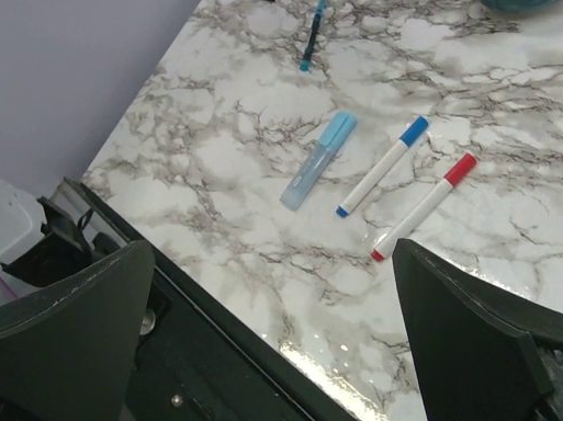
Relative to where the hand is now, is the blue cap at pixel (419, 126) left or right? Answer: In this image, the blue cap at pixel (419, 126) sits on the gripper's right.
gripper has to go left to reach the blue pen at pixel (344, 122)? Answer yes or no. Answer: No.
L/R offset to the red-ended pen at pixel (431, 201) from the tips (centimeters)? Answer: The side offset from the fingertips to the red-ended pen at pixel (431, 201) works out to 13.0 centimeters right.
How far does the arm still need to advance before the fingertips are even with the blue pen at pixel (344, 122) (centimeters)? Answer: For the fingertips to be even with the blue pen at pixel (344, 122), the arm must advance 26.7 centimeters.
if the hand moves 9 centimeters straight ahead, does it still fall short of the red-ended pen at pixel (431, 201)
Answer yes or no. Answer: Yes.
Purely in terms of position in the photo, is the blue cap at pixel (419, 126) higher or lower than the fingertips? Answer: In the photo, the blue cap at pixel (419, 126) appears higher than the fingertips.
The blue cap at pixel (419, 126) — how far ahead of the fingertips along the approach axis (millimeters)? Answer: Only counting the approach direction, the blue cap at pixel (419, 126) is forward of the fingertip plane by 232 millimeters.
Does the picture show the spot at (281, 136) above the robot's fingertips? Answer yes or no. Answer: Yes.
